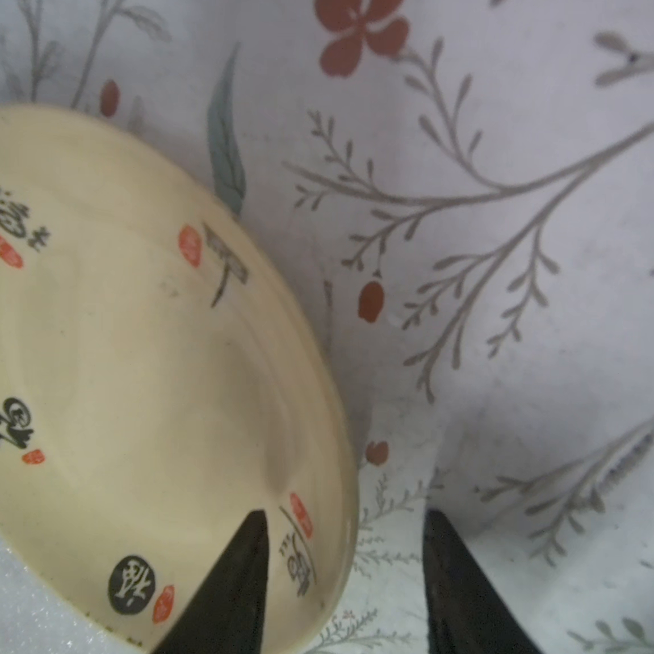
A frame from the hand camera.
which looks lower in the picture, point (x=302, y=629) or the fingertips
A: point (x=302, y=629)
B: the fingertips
A
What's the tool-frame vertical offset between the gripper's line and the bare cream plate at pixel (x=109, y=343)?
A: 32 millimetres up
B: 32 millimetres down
A
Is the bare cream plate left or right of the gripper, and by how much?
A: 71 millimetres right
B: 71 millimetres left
B
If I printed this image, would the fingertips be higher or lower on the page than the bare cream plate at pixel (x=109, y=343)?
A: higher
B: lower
B
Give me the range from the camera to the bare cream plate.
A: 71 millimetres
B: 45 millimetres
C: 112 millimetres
C
